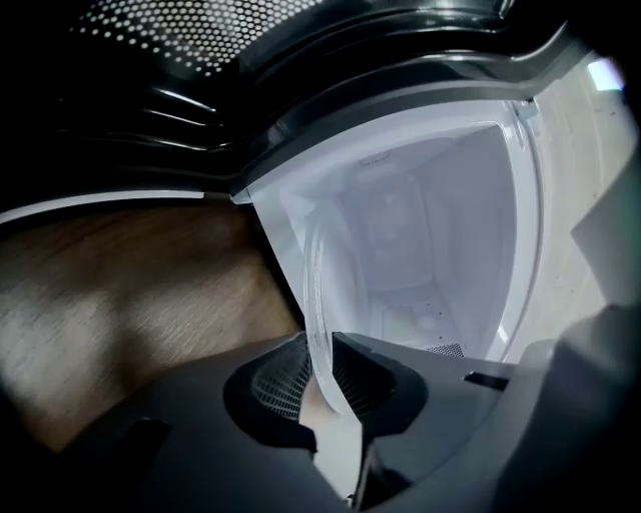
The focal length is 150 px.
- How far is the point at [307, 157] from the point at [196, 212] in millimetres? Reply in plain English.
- Just about 92 mm.
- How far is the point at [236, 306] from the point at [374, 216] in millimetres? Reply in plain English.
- Just about 334 mm.
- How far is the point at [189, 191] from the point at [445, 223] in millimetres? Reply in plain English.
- Just about 366 mm.
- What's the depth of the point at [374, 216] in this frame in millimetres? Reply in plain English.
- The point at [374, 216] sits about 345 mm away.
